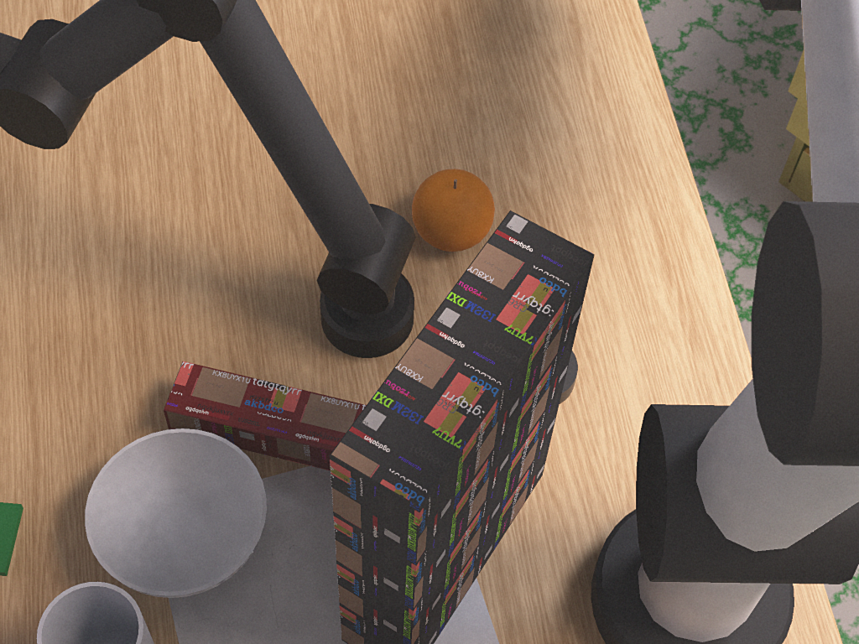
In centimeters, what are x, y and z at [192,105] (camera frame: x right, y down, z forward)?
(-21.2, -19.4, 129.2)

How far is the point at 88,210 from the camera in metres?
1.231

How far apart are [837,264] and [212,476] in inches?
25.32

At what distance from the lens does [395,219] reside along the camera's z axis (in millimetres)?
1094

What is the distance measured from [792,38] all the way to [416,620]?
1849 mm

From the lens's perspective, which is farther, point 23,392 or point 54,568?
point 23,392

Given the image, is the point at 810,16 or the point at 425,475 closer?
the point at 425,475

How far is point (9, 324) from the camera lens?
117.1 centimetres

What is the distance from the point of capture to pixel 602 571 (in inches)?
41.01

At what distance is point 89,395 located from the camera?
114.1 centimetres

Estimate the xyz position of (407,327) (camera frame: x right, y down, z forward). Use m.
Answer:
(-0.018, 0.004, 1.155)

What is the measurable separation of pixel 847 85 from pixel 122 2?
1.446ft

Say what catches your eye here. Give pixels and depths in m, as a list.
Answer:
- box (260,414): 1.094 m

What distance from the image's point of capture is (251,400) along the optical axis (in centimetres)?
110.0

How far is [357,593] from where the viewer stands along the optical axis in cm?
93.6

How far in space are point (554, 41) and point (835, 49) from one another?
0.605 m

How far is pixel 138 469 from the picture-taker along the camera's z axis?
1083 millimetres
